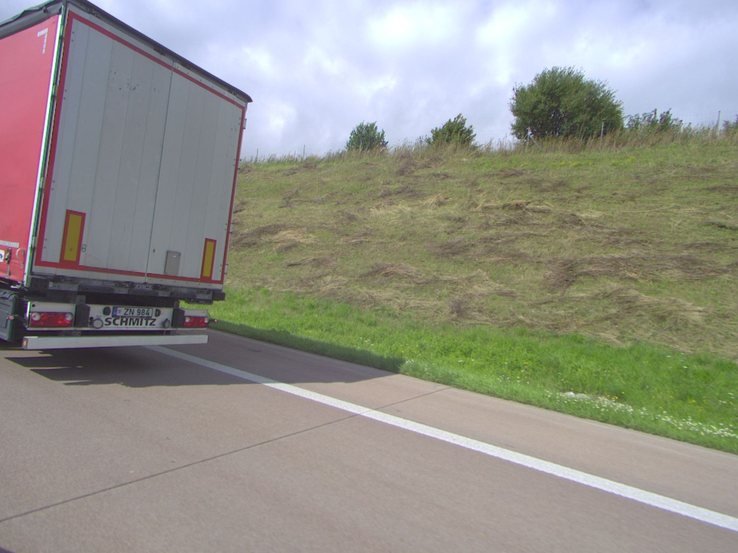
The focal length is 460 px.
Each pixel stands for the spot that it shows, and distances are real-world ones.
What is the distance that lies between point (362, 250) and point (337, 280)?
256 centimetres

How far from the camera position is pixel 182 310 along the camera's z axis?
645 centimetres

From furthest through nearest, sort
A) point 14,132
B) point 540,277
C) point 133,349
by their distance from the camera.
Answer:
point 540,277, point 133,349, point 14,132

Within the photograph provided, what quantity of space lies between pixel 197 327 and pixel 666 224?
1636 centimetres

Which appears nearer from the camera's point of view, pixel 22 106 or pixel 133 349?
pixel 22 106

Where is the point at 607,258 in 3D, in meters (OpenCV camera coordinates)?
(7.69, -0.54, 14.56)

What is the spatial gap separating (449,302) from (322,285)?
16.8 feet

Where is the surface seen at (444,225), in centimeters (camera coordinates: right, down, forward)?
(326, -212, 1966)

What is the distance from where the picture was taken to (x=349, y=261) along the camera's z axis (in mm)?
18436

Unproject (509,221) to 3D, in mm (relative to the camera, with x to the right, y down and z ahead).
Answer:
(5691, -2139, 18397)

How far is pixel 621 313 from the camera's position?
12.1 meters

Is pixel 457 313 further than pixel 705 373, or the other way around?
pixel 457 313

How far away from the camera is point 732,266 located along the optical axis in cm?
1294

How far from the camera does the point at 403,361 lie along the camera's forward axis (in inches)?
348

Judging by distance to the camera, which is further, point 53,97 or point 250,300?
point 250,300

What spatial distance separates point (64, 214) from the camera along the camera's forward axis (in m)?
4.39

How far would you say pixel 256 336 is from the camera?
35.2 ft

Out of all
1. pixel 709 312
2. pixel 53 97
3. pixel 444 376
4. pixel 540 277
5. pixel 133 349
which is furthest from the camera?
pixel 540 277

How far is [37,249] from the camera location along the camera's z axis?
459 centimetres

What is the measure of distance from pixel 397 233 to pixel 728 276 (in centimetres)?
1156

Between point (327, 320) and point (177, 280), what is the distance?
9394mm

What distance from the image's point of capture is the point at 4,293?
541cm

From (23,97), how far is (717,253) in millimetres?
16734
